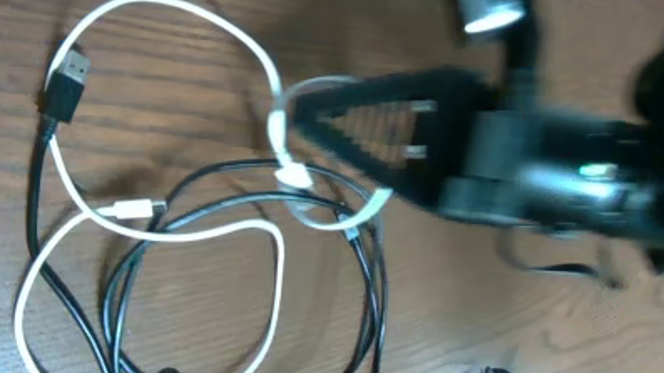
<question>Which lies at the greater depth: the point at 497,111 or the point at 594,4?</question>
<answer>point at 594,4</answer>
<question>Which lies at the greater depth: the point at 450,313 or the point at 544,221?</question>
<answer>point at 450,313</answer>
<question>Which lies at the greater depth: the point at 203,353 or the point at 633,176?</question>
<answer>point at 203,353</answer>
